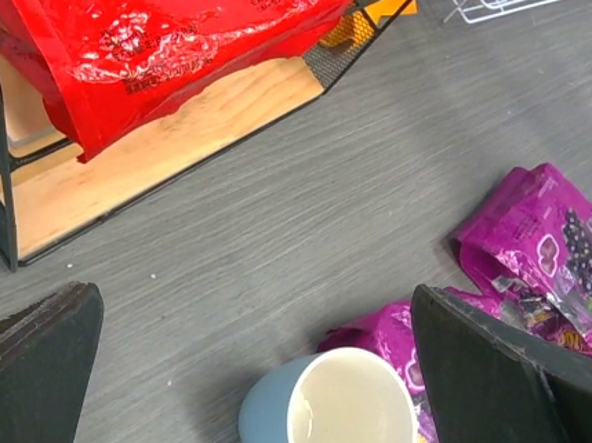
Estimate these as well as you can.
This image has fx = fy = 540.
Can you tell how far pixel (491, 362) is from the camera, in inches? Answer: approx. 4.0 in
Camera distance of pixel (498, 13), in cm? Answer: approx. 65.1 cm
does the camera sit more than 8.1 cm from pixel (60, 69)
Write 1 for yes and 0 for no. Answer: 1
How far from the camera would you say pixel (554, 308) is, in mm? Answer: approx. 474 mm
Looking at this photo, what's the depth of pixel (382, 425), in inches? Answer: approx. 12.6 in
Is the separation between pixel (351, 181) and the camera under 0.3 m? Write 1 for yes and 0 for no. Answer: 0
